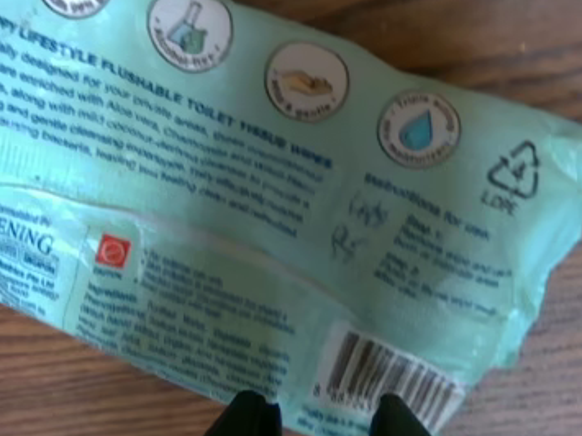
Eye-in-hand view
What's the z-distance of pixel (336, 266) from the camera? Write numbers in words.
Answer:
ninety-nine millimetres
What is the depth value of pixel (276, 261)? Write numbers in words.
Answer:
one hundred one millimetres
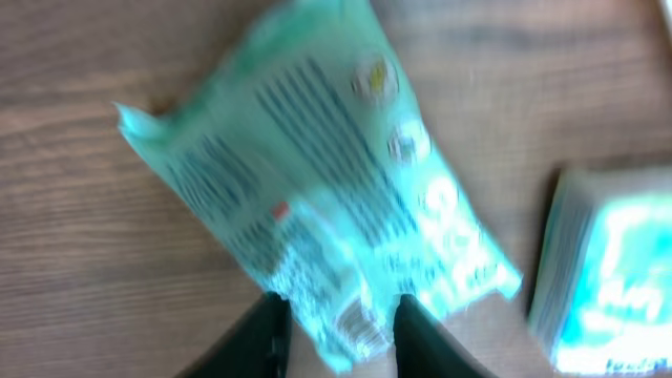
What's the z-distance of pixel (583, 319) from the camera? Write numbers in words.
Answer:
one hundred thirteen millimetres
What is the depth value of pixel (334, 324)? Write numbers in words.
Answer:
one hundred nineteen millimetres
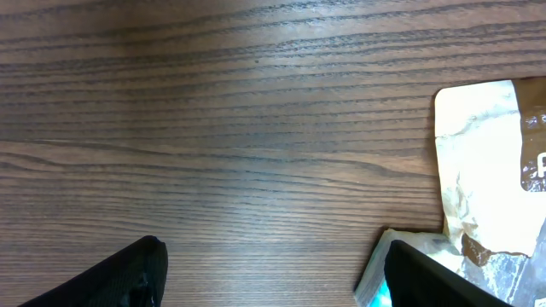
What's the z-distance of pixel (186, 26) from the camera? Write numbers in words.
Answer:
one hundred thirty-two millimetres
What is the depth value of pixel (182, 86)? Write numbers in words.
Answer:
one hundred forty-four millimetres
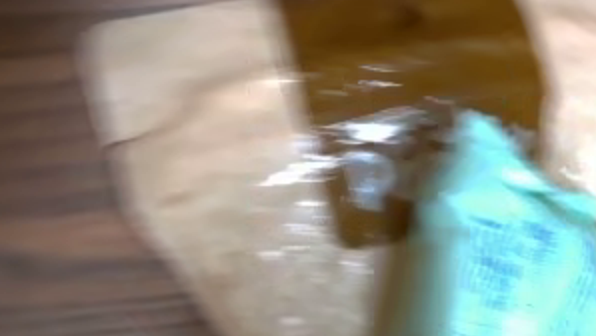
What's the z-distance of pixel (545, 71) from the camera? Write numbers in words.
Answer:
one hundred sixty-eight millimetres
What is the depth value of pixel (27, 257)? Write numbers in words.
Answer:
one hundred sixty-two millimetres
